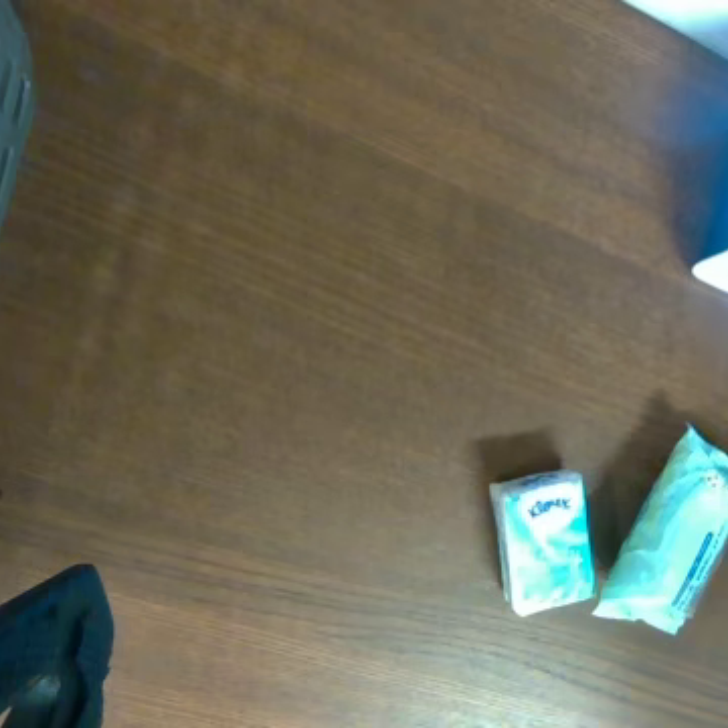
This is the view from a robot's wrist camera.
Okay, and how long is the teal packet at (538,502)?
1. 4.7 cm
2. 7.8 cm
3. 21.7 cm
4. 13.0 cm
2
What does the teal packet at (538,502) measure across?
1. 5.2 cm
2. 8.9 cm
1
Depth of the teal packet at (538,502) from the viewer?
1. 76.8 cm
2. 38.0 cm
2
